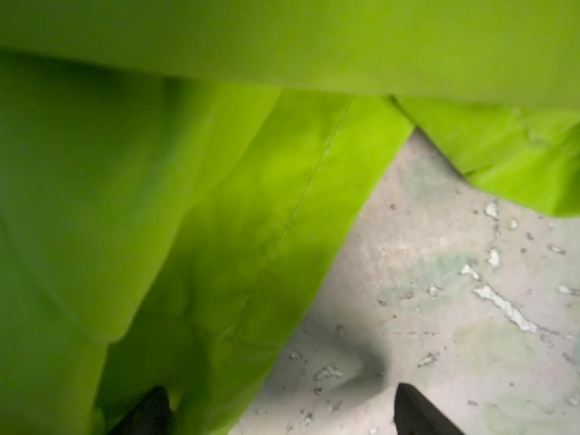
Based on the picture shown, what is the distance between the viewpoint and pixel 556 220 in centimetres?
9.4

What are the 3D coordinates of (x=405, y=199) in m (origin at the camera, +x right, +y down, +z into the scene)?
(0.036, -0.005, 0.086)

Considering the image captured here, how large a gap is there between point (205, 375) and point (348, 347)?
0.050 metres

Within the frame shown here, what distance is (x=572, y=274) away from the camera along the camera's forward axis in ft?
0.323

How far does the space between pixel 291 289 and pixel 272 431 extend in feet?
0.182

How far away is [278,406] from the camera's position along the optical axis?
0.094m

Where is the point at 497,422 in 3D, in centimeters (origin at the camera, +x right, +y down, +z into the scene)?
(8.7, 8.0, 10.8)

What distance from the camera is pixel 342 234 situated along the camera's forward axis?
0.281ft

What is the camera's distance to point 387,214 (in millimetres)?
86

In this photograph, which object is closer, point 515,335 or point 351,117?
point 351,117

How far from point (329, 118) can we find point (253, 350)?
2.87 inches

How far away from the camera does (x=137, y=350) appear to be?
81 millimetres

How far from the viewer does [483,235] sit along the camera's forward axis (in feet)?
0.301

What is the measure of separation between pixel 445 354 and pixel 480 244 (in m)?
0.040

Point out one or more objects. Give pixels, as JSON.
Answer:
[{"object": "green fabric", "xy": [156, 189]}]

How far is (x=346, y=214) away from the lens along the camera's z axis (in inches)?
3.34
